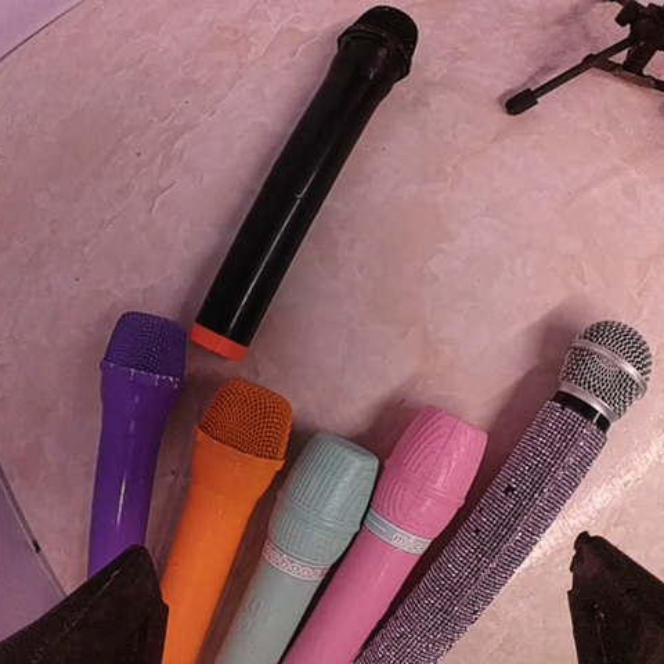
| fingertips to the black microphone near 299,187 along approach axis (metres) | 0.202 |
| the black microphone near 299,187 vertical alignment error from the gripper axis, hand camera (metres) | up: 0.045 |
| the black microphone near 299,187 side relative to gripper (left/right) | left |
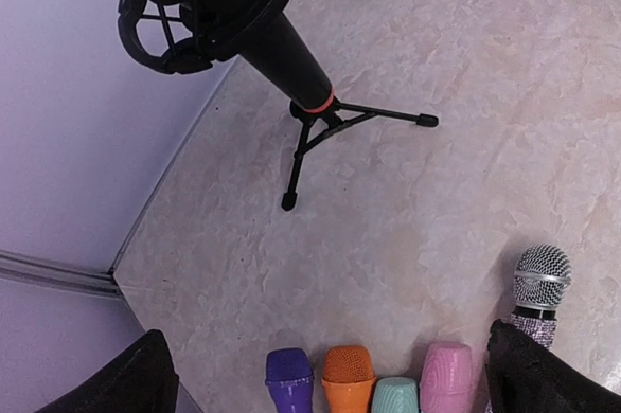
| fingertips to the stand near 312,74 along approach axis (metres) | 0.197 |
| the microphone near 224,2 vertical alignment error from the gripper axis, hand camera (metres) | up: 0.086 |
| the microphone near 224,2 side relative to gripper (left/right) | left |
